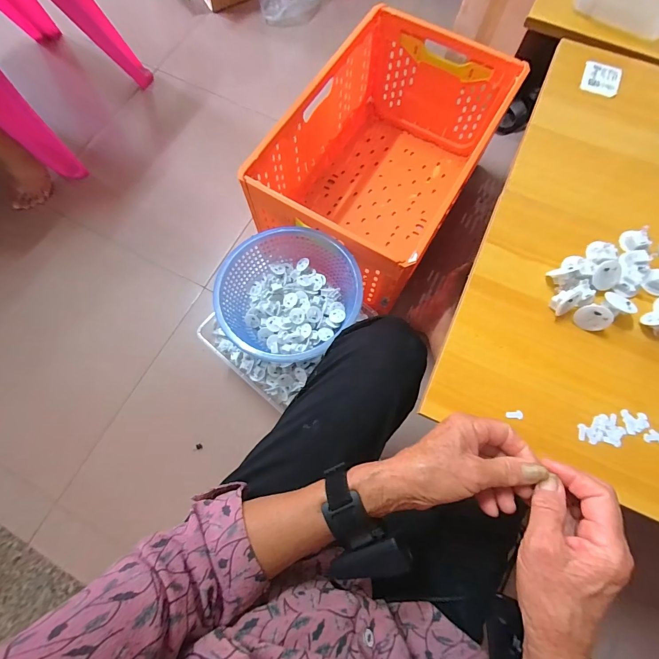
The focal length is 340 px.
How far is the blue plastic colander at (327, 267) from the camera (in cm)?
68.4
